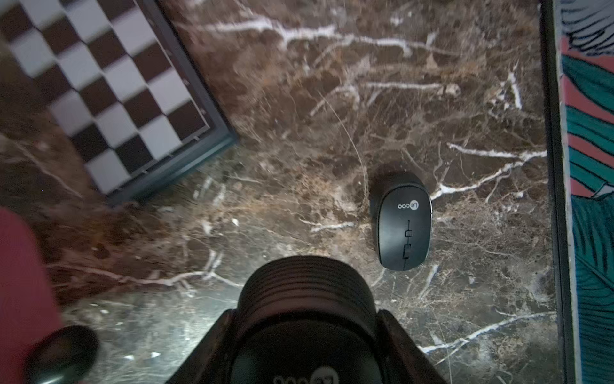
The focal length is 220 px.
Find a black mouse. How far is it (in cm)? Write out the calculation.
Pixel: (401, 210)
Opposite edges: (372, 224), (431, 217)
Apparent size = sqrt((431 - 372)^2 + (224 - 217)^2) = 59 px
Actual size: about 5.8 cm
Distance from the camera = focal length * actual size / apparent size = 220 * 5.8 / 59 = 21.6 cm
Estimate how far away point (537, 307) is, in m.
0.254
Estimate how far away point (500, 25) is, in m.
0.239
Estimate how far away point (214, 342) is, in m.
0.067
